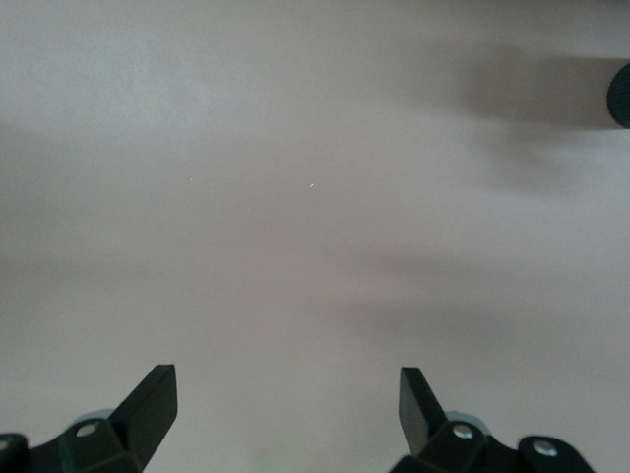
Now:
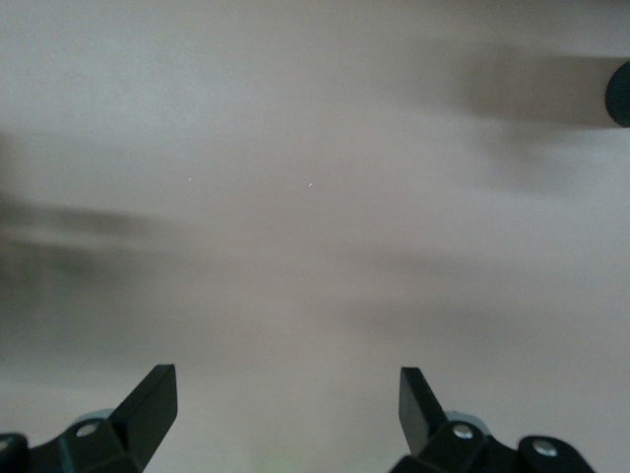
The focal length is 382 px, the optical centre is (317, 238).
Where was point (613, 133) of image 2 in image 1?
[615, 134]
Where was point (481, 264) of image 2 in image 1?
[482, 265]
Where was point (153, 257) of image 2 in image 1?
[153, 257]
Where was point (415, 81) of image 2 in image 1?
[417, 81]
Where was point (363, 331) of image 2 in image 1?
[364, 332]
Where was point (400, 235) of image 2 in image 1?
[401, 235]
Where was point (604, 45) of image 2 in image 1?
[607, 46]
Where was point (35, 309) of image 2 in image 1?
[36, 309]
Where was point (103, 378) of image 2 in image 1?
[104, 378]
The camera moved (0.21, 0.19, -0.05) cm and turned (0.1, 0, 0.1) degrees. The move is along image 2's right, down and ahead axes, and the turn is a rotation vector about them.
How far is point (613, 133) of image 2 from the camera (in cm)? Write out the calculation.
In image 1: (615, 134)
Lens distortion: small
Corrected for the turn = (615, 134) rotated by (-0.1, 0, -0.1) degrees = (615, 134)
Shift in x = 615 − 613 = 2 px, too small to triangulate
Depth by eye ≈ 55.1 cm
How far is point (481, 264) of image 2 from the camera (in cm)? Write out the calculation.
In image 1: (482, 265)
Lens distortion: small
Corrected for the turn = (482, 265) rotated by (-0.1, 0, -0.1) degrees = (482, 265)
Shift in x = 482 − 481 = 1 px, too small to triangulate
Depth by eye ≈ 58.4 cm
